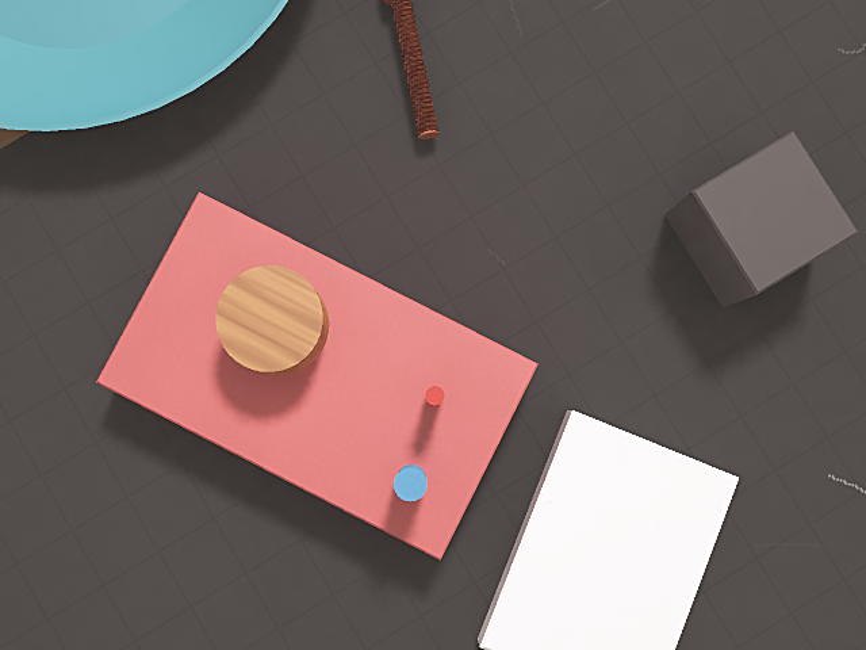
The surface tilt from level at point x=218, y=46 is 34 degrees.
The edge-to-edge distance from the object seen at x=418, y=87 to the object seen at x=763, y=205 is 6.5 cm.
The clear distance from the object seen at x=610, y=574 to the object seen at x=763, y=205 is 4.2 cm.
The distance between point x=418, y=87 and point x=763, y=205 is 9.6 cm.
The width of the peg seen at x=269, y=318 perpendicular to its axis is 2.5 cm.
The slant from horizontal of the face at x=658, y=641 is 0 degrees.
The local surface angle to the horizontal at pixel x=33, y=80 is 28 degrees.
